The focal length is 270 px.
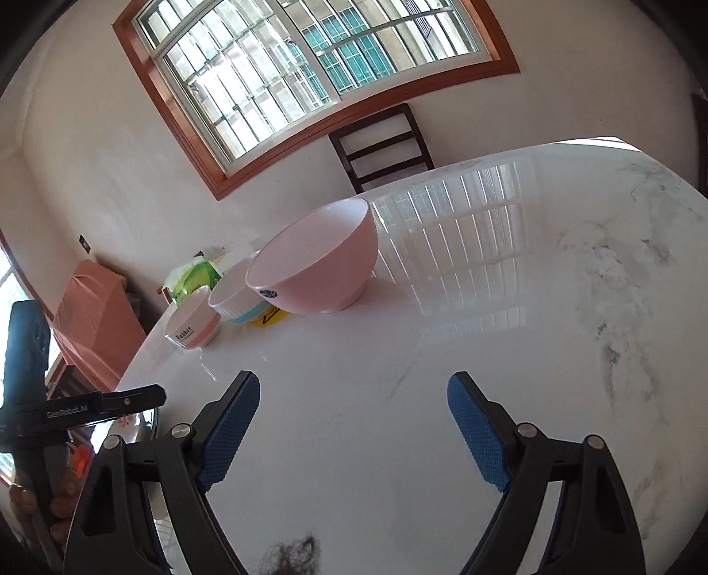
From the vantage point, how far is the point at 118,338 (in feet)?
5.24

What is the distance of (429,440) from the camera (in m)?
0.15

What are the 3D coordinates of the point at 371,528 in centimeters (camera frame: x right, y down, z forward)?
(1.1, 13.1, 11.7)

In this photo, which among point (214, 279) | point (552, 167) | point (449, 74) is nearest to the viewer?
point (552, 167)

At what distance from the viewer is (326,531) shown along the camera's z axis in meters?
0.12

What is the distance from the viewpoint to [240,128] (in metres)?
1.12

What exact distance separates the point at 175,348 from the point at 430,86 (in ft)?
3.68

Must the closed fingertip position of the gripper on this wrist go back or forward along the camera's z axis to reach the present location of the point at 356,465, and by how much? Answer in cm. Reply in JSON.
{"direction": "forward", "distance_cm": 2.5}

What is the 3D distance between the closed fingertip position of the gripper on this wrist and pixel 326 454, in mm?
84

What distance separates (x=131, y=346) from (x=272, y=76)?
2182mm

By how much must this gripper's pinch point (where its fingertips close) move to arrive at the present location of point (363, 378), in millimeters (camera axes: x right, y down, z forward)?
(8, 24, 78)

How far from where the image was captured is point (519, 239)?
233 millimetres

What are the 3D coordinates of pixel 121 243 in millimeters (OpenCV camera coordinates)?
(-1805, -453, 1539)

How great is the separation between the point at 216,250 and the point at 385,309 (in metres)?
1.49

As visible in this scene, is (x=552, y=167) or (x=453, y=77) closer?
(x=552, y=167)

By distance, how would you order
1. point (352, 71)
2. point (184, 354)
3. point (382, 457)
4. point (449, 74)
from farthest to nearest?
point (352, 71) > point (449, 74) > point (184, 354) > point (382, 457)

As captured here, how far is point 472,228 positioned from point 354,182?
853mm

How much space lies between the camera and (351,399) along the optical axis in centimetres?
19.8

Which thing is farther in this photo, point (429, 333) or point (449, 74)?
point (449, 74)

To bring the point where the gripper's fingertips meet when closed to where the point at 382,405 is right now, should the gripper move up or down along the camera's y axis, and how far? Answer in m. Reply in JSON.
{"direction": "down", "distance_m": 0.037}

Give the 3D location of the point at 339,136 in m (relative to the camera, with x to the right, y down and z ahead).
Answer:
(-0.051, -0.640, 0.930)

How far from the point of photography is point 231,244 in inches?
55.42

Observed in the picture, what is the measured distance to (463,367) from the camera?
0.565ft

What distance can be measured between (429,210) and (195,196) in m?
1.36

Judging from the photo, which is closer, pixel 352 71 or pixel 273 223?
pixel 352 71

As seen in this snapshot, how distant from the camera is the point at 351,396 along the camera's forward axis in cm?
20.0

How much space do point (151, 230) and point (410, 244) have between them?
1.84 metres
